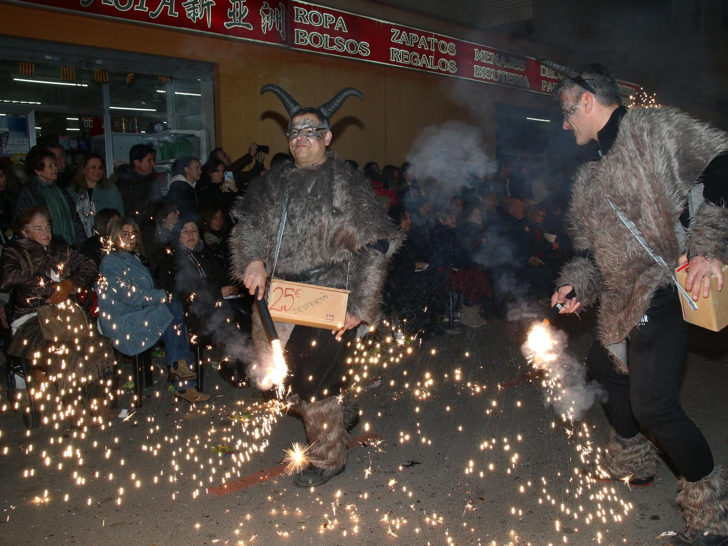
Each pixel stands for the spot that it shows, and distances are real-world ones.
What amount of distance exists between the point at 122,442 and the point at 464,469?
2.28 m

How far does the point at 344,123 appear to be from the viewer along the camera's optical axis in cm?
1119

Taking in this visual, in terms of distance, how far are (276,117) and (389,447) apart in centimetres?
713

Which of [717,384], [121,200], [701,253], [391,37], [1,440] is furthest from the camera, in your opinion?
[391,37]

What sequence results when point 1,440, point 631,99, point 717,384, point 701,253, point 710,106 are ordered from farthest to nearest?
1. point 710,106
2. point 631,99
3. point 717,384
4. point 1,440
5. point 701,253

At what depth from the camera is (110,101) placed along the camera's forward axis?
9.02 meters

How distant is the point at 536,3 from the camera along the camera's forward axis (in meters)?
13.8

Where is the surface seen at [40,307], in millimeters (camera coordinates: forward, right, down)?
(4604, -2315, 245)

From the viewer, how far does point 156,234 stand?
5790mm

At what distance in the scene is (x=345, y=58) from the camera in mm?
10613

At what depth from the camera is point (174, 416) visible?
4.79 m

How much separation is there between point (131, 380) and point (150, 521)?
8.72 ft

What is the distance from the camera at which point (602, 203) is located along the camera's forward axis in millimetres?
2869

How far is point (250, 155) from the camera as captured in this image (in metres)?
8.57

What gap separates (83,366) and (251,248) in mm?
1965

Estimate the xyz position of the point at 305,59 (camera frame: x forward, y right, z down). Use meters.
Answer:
(10.37, -0.95, -3.47)

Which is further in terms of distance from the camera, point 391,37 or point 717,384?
point 391,37

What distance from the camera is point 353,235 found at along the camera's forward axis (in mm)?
3483

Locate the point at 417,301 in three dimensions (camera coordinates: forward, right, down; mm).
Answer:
(7200, 609, 319)

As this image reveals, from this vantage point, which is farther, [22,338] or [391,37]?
[391,37]

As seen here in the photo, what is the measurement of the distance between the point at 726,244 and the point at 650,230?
308 mm

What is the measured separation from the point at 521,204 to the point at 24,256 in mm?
5964

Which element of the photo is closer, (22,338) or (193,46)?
(22,338)
